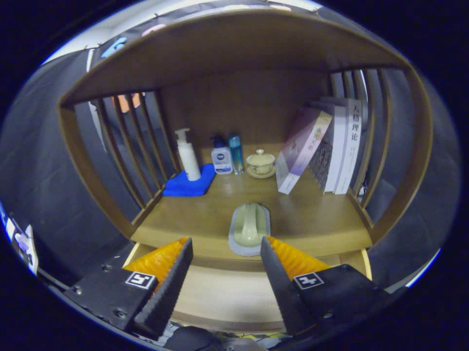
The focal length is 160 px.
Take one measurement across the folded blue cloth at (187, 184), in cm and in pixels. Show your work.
True size: about 17.1 cm
Edges: (162, 193), (214, 176)
Size in the image = sqrt((214 - 162)^2 + (193 - 176)^2) = 55 px
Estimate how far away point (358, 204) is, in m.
0.27
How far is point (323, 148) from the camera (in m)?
0.33
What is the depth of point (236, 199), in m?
0.39
